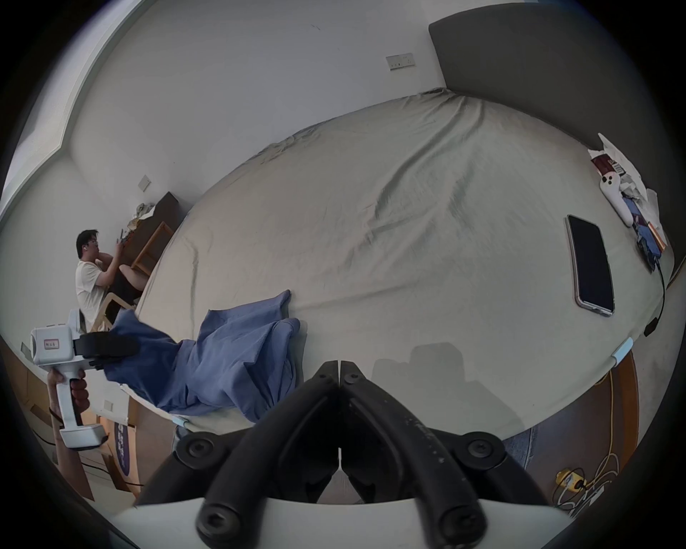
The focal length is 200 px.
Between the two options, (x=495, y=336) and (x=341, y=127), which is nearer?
(x=495, y=336)

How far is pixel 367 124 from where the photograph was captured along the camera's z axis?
2.303 ft

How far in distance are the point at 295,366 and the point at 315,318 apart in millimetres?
67

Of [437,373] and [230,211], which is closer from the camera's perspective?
[437,373]

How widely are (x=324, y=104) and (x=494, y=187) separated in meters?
1.211

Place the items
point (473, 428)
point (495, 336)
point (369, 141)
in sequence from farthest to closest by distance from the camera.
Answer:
1. point (369, 141)
2. point (495, 336)
3. point (473, 428)

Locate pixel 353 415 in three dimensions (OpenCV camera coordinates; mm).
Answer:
(4, 58, 71)

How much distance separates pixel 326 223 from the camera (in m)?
0.362

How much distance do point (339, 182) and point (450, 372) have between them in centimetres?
43.2

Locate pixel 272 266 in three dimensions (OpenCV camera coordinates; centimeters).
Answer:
(-12.6, -1.5, 35.0)

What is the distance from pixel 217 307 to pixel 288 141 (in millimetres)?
1116

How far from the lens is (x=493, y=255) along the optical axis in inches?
8.18

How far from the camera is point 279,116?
3.271 feet

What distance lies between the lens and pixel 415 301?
0.718 ft

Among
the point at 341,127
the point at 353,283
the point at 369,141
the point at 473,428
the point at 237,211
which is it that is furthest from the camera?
the point at 341,127

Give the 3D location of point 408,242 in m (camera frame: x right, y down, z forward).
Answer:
(0.089, -0.045, 0.268)

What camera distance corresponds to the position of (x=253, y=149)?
1.146m

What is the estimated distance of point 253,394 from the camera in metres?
0.188

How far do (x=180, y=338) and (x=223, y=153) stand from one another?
1.363 meters

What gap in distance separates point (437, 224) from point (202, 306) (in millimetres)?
485

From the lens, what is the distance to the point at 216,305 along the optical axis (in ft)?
1.166

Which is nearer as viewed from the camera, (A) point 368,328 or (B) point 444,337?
(B) point 444,337

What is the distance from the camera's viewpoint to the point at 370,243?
0.960 feet
